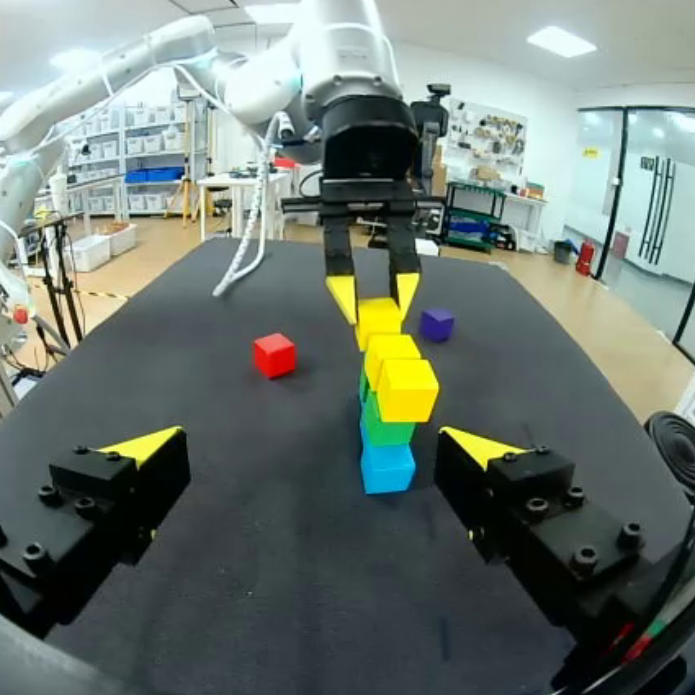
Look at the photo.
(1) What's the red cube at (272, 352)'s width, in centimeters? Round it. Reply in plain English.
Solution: A gripper closing on the red cube at (272, 352) needs an opening of about 4 centimeters.
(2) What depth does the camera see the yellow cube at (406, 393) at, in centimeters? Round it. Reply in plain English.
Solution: The z-distance from the camera to the yellow cube at (406, 393) is 19 centimeters.
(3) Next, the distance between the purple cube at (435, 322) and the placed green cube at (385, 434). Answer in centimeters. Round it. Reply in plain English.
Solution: The distance of the purple cube at (435, 322) from the placed green cube at (385, 434) is about 22 centimeters.
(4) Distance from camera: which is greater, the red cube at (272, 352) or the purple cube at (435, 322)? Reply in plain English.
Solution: In terms of distance to the camera, between the red cube at (272, 352) and the purple cube at (435, 322) the larger belongs to the purple cube.
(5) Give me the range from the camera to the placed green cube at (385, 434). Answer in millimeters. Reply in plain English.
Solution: The range from the camera to the placed green cube at (385, 434) is 216 millimeters.
